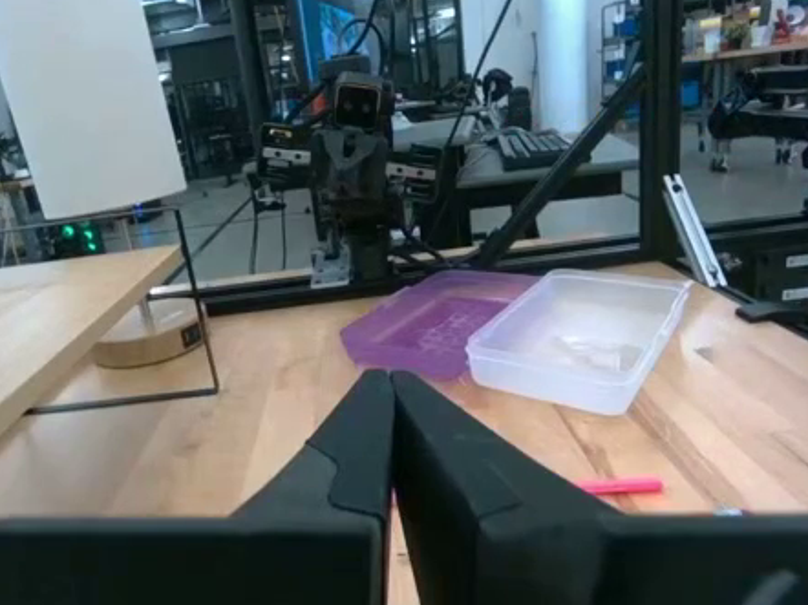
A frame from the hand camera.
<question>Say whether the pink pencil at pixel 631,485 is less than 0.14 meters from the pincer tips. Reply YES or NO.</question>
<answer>NO.</answer>
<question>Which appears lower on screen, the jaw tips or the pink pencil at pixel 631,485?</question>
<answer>The pink pencil at pixel 631,485.</answer>
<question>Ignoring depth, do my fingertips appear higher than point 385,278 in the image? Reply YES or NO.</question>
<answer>NO.</answer>
